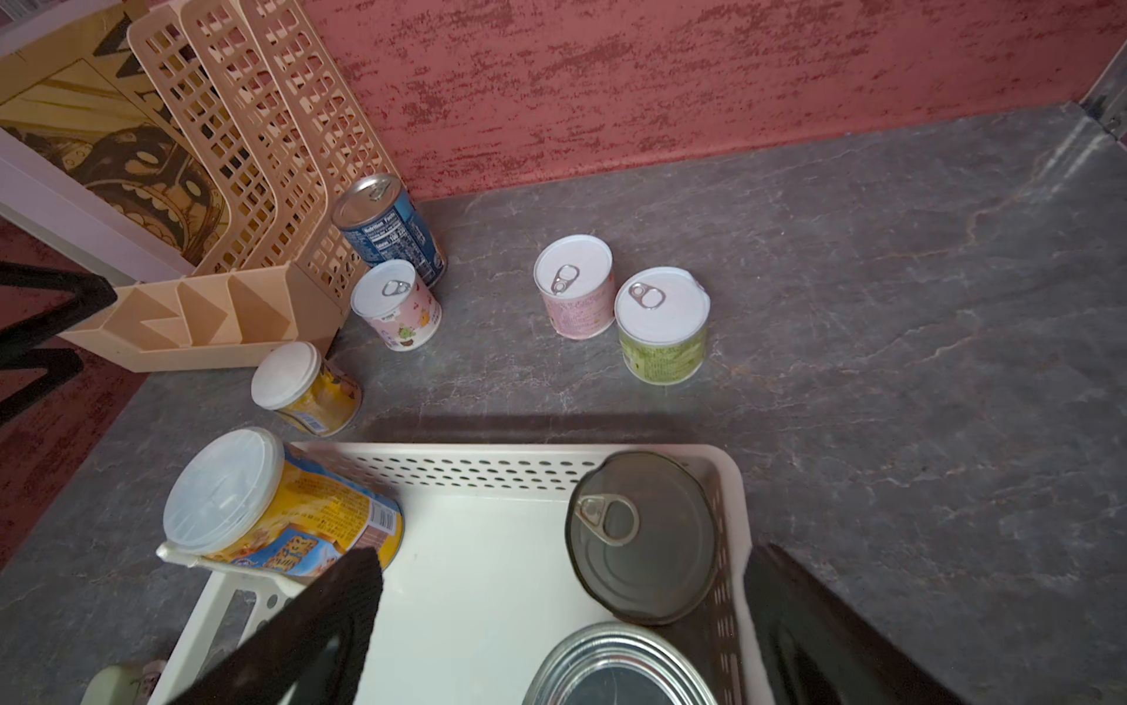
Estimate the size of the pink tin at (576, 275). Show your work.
True size ≈ 9.5 cm
Edge pixels: (562, 238), (598, 333)
Apparent size = √((598 − 562)² + (333 − 238)²) = 102 px
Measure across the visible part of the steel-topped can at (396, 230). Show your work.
True size ≈ 7.8 cm
Edge pixels: (362, 259), (418, 213)
Apparent size = √((418 − 362)² + (259 − 213)²) = 72 px
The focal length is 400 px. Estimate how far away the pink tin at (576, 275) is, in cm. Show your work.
Distance from the camera = focal length × true size ÷ apparent size = 400 × 9.5 ÷ 102 = 37.3 cm
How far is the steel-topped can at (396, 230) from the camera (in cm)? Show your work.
Distance from the camera = focal length × true size ÷ apparent size = 400 × 7.8 ÷ 72 = 43.3 cm
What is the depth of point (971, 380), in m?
0.293
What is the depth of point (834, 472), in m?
0.282
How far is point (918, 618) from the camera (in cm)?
23.2
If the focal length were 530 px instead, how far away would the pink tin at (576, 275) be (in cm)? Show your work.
Distance from the camera = focal length × true size ÷ apparent size = 530 × 9.5 ÷ 102 = 49.4 cm
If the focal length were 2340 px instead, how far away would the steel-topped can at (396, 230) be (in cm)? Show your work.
Distance from the camera = focal length × true size ÷ apparent size = 2340 × 7.8 ÷ 72 = 253.5 cm
